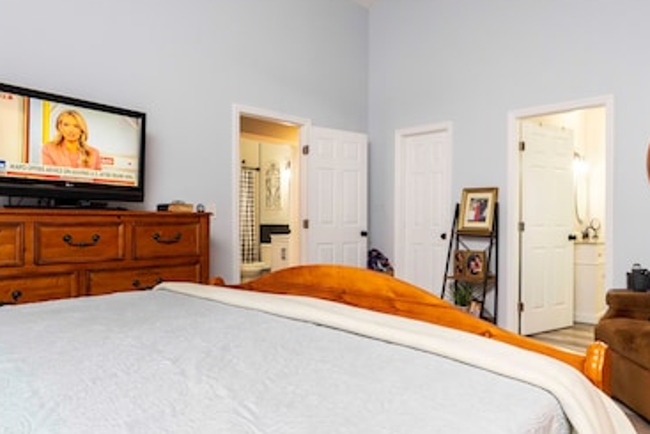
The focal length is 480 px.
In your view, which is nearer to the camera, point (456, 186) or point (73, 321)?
point (73, 321)

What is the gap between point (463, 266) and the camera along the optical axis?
4.44 metres

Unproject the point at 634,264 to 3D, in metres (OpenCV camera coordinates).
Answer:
(2.35, 0.36, 3.45)

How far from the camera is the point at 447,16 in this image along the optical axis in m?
4.71

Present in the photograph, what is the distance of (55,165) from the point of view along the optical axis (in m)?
2.89

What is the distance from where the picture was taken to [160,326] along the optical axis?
145 cm

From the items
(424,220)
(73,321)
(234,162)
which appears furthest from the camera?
(424,220)

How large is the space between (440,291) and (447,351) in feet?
12.5

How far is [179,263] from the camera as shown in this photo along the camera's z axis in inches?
127

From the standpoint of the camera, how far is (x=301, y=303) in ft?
5.25

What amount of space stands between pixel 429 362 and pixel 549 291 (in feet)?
13.5

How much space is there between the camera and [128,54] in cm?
355

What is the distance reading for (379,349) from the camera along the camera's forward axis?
117 cm

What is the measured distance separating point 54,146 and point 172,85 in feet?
3.72

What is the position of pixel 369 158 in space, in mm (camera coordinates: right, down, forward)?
(526, -659, 5407)

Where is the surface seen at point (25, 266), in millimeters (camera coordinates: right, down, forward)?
(-1461, 243, 2567)

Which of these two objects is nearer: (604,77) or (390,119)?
(604,77)

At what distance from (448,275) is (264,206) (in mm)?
3585

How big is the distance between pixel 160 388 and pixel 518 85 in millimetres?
4142

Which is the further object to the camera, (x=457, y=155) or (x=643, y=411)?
(x=457, y=155)

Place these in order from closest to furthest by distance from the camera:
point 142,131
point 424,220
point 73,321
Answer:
point 73,321, point 142,131, point 424,220

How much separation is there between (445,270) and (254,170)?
12.1ft

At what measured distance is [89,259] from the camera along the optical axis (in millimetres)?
2798
